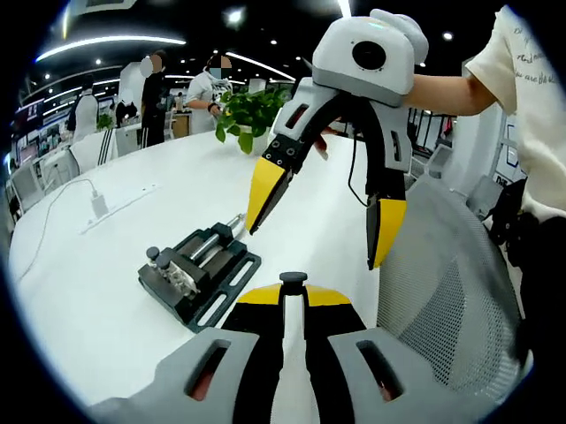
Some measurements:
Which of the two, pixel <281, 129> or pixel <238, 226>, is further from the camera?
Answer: pixel <238, 226>
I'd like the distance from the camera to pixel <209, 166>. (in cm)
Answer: approximately 62.3 centimetres
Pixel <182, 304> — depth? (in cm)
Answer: approximately 15.7 centimetres
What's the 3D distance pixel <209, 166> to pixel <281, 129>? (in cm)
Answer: approximately 57.4 centimetres
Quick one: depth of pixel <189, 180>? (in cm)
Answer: approximately 50.2 centimetres
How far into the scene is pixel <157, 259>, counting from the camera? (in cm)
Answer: approximately 17.0 centimetres
